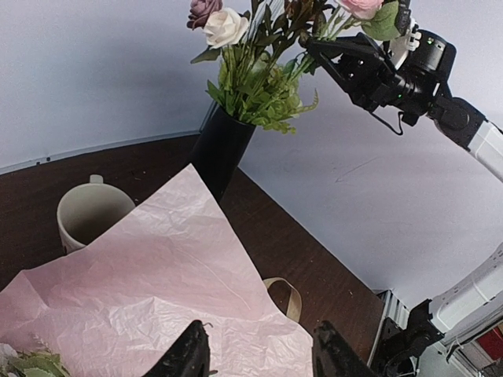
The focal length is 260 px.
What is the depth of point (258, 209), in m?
0.631
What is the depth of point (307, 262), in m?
0.570
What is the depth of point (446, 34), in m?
0.400
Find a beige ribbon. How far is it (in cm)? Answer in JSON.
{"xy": [294, 309], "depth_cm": 44.9}
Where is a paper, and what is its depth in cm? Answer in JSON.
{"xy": [108, 305], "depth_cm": 28.1}
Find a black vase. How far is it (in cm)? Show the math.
Location: (215, 156)
Endpoints: (197, 143), (238, 164)
Size in pixels = √((238 − 197)² + (164 − 143)²) = 46 px
Actual size ≈ 8.1 cm
Distance = focal length × actual size / size in pixels = 260 × 8.1 / 46 = 45.8 cm
